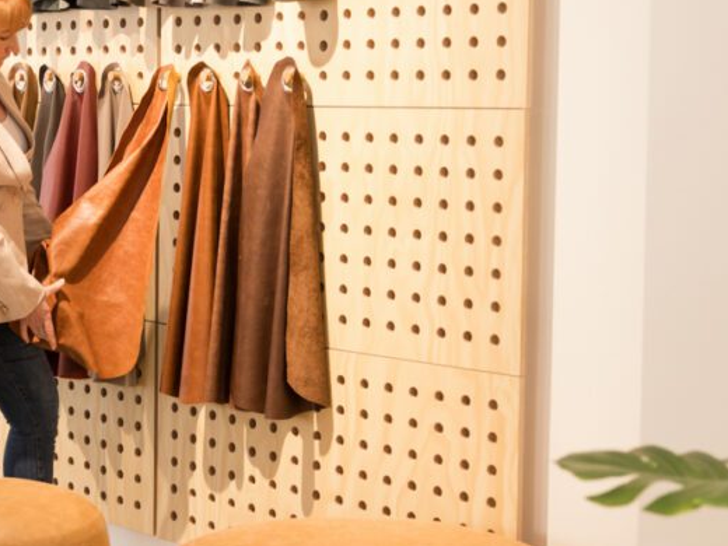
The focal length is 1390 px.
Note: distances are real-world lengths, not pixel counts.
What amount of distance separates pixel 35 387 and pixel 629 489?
255 cm

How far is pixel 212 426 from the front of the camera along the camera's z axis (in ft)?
12.2

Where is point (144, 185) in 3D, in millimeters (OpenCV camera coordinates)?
(-584, -233, 3666)

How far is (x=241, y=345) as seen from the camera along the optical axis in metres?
3.46

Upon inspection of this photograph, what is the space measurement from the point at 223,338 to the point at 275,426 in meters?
0.27

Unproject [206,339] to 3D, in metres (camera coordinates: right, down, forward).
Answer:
(-0.41, 0.17, 3.56)

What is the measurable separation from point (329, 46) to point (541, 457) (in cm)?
111

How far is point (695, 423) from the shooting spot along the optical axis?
2.35m

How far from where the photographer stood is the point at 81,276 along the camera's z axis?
11.9 feet

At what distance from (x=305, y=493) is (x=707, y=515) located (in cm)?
139

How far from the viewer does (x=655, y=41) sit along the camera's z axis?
93.3 inches

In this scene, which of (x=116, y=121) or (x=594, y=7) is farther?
(x=116, y=121)

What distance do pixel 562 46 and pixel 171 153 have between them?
1206 mm

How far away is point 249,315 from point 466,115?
75cm

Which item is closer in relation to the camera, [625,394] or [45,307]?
[625,394]

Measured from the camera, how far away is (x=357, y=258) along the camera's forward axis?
338 centimetres

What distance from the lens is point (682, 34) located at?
234 cm

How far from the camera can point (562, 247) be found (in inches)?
121

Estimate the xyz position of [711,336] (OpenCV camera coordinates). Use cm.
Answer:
(57, 10, 233)

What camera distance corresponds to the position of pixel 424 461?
3.28 meters

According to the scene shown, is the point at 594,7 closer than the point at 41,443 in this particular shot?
Yes
